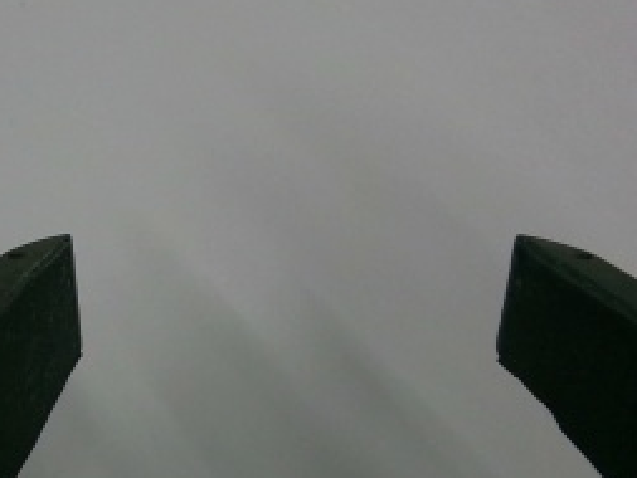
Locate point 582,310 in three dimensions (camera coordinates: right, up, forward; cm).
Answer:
(3.8, -1.0, 8.5)

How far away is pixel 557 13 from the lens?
0.229 metres

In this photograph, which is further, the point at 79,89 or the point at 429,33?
the point at 429,33

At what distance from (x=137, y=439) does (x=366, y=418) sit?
0.052m

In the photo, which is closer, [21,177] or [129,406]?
[129,406]

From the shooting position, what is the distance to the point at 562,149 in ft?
0.627

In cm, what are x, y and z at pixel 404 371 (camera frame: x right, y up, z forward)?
(2.0, -3.2, 13.9)

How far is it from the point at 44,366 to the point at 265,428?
60mm

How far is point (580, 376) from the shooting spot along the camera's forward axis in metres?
0.086

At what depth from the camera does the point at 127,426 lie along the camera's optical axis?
11.6cm

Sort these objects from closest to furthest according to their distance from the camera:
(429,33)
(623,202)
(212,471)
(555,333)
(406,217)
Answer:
(555,333)
(212,471)
(406,217)
(623,202)
(429,33)

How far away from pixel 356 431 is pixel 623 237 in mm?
106

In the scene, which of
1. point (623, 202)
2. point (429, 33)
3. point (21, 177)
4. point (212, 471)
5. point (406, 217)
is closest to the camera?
point (212, 471)

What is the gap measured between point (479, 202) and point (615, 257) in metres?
0.042

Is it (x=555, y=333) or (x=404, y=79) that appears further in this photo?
(x=404, y=79)

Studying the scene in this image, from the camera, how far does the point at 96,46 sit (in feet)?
0.547

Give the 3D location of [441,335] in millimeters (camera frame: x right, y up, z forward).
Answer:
(31, -25, 146)

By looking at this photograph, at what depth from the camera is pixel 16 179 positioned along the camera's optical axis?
5.40 inches

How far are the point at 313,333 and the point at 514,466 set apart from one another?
5.5 centimetres

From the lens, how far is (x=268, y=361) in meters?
0.131

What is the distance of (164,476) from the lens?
11.3 cm

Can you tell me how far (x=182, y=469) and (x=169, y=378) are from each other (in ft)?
0.065

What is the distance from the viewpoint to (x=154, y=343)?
12.6cm
